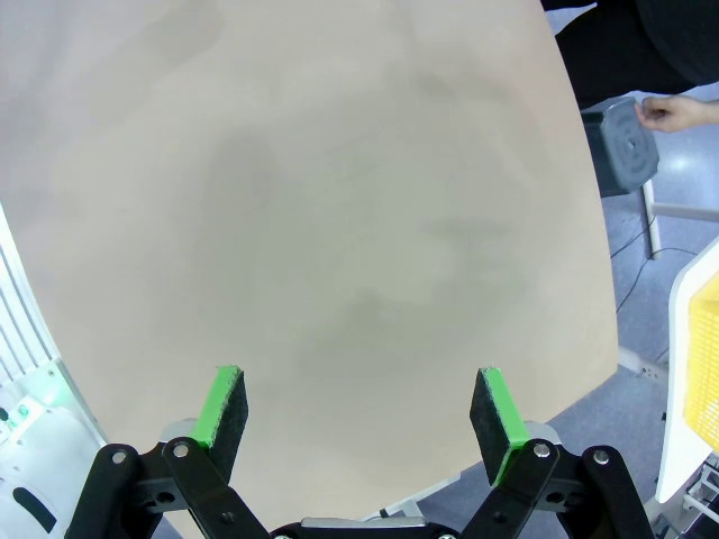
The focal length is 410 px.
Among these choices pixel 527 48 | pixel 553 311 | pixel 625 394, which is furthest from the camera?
pixel 625 394

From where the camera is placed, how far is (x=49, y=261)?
0.945 ft

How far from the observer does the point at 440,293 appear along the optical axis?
15.25 inches

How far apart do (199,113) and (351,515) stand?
443 millimetres

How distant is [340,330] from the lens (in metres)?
0.369

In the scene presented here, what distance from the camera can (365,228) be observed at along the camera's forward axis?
35.7 centimetres

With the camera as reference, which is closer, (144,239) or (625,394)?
(144,239)

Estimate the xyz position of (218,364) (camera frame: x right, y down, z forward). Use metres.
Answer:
(-0.129, 0.078, 0.345)

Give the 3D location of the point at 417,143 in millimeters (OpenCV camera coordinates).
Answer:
(51, -123, 354)

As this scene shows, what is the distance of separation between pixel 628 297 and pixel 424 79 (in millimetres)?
1725

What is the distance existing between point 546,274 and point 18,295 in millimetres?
643

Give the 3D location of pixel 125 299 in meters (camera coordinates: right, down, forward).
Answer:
(-0.206, 0.019, 0.314)

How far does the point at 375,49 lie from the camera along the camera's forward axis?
12.92 inches

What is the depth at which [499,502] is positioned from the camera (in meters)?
0.073

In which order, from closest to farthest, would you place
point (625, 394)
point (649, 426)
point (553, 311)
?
point (553, 311), point (625, 394), point (649, 426)

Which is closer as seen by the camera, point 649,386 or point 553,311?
point 553,311

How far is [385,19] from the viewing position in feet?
1.064

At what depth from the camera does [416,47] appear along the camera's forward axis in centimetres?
33.6

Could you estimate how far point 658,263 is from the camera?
5.274 ft

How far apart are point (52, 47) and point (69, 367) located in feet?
0.992

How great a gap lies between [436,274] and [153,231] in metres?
0.259

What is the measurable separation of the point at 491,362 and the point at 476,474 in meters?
1.401

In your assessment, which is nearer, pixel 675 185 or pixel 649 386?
pixel 675 185
